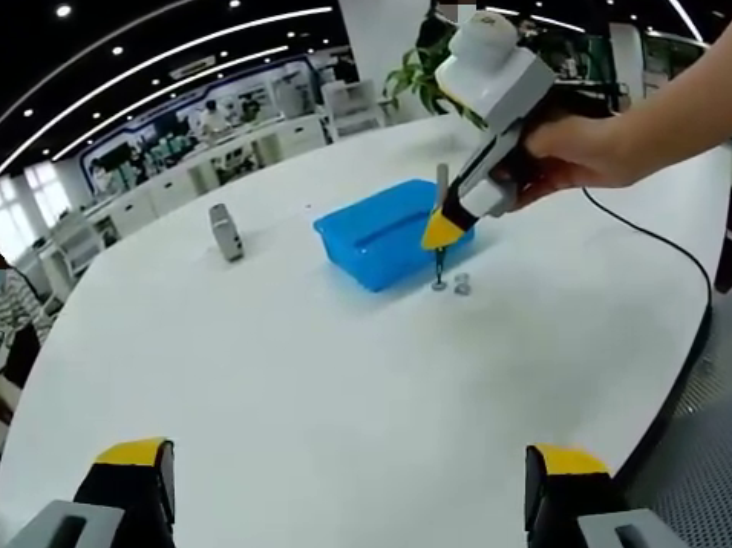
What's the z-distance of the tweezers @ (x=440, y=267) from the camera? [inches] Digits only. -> 12
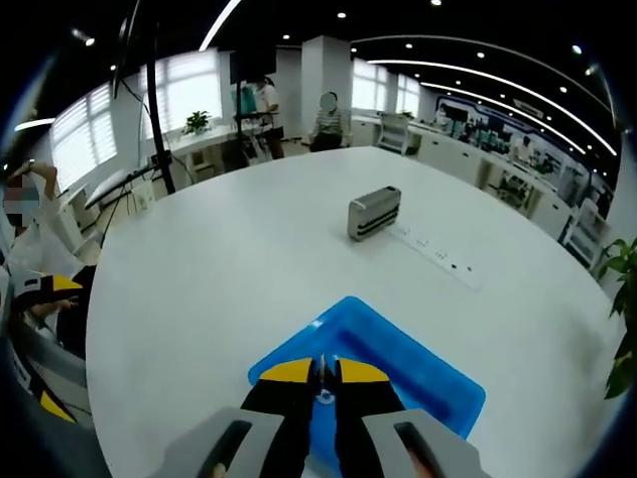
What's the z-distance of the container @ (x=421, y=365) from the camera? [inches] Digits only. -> 6
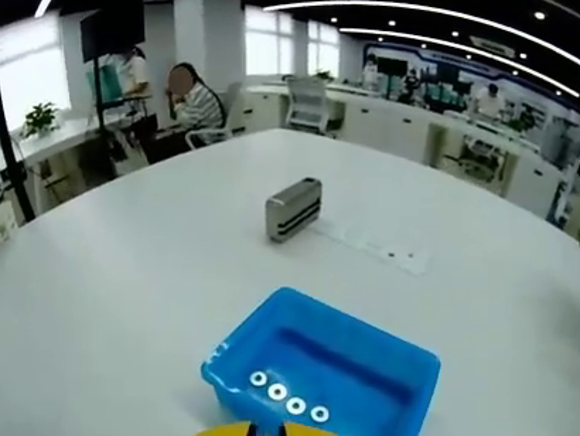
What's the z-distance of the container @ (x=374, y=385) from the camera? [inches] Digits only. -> 9
